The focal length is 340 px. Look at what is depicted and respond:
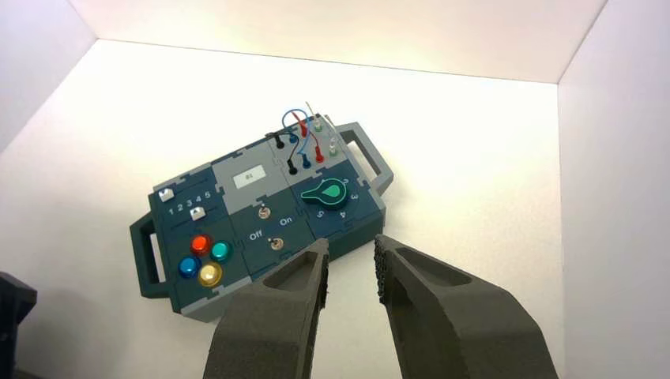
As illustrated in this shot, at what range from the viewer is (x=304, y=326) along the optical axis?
7.1 centimetres

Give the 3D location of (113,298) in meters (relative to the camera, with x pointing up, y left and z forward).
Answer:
(-0.184, 0.362, 0.548)

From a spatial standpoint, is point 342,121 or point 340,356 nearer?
point 340,356

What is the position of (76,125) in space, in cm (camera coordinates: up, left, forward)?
(14.1, 58.1, 75.2)

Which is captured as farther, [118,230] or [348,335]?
[118,230]

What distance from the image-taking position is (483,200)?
0.556m

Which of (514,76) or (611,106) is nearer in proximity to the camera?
(611,106)

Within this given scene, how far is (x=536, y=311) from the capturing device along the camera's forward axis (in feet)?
1.568

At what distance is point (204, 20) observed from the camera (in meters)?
0.773

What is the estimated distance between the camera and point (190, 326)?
0.512 metres

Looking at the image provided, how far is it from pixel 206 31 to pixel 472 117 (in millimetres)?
639

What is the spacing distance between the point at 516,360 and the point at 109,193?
74.9 cm

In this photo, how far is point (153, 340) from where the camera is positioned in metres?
0.509

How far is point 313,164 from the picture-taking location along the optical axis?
1.749ft

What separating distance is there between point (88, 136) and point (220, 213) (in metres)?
0.452

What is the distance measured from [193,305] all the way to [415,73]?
0.609 m

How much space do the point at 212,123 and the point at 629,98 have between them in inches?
27.22

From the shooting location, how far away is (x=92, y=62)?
85.5 centimetres

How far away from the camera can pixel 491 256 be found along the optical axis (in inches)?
20.00

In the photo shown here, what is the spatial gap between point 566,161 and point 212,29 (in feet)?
2.600

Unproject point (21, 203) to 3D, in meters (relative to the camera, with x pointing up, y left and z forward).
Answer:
(-0.032, 0.621, 0.663)
